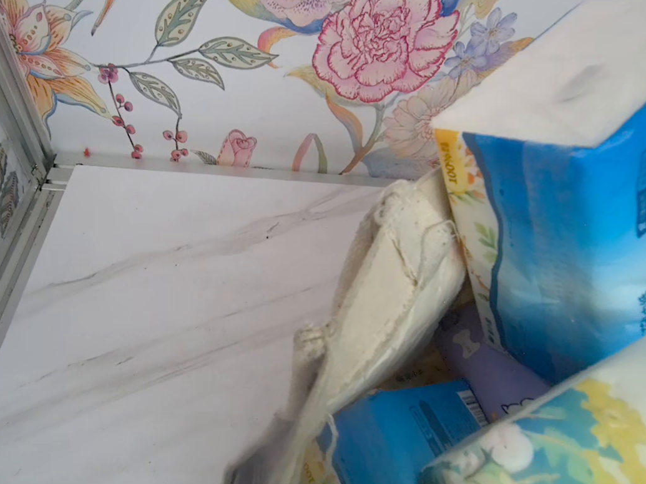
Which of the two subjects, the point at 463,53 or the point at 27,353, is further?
the point at 463,53

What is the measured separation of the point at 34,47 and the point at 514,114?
0.535 m

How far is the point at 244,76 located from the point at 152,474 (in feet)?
1.380

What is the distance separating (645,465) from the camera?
4.76 inches

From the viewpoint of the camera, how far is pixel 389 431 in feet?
0.568

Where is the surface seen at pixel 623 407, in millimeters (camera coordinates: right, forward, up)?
(85, 130, -45)

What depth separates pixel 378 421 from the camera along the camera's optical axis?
0.177 m

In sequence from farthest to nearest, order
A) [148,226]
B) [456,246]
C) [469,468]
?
[148,226] > [456,246] > [469,468]

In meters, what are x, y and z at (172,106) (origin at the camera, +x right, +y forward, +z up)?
(-0.196, 0.534, 0.163)

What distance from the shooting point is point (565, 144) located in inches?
5.16

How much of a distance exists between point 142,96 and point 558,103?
49.9 centimetres

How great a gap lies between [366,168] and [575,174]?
502 mm

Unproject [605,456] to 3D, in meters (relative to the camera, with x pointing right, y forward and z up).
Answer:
(0.076, 0.123, -0.056)

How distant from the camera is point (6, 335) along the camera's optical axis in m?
0.378

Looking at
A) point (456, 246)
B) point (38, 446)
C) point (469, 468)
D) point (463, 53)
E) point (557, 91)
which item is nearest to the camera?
point (469, 468)

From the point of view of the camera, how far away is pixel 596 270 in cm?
14.6

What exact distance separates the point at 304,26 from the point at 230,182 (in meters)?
0.193

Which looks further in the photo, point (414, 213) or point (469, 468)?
point (414, 213)

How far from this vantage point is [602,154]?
0.416 feet

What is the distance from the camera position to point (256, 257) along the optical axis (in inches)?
19.25

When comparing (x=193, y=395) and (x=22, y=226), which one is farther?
(x=22, y=226)

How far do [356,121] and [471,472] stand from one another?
1.624 ft

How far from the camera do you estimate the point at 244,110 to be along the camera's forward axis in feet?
1.797
